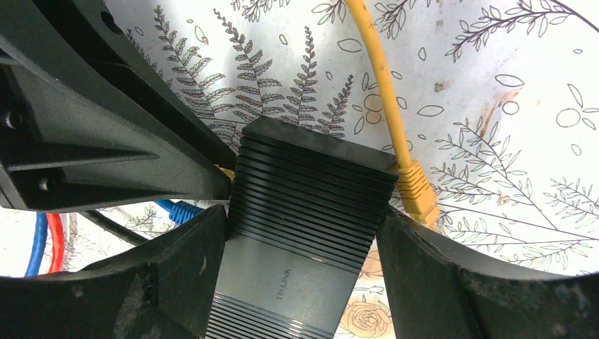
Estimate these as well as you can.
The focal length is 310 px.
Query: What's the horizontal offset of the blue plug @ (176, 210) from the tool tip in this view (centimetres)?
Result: left by 6.6 centimetres
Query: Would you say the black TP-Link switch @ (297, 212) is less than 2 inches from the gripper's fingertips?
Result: yes
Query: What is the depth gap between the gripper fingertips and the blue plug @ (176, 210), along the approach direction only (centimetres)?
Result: 0.6 centimetres
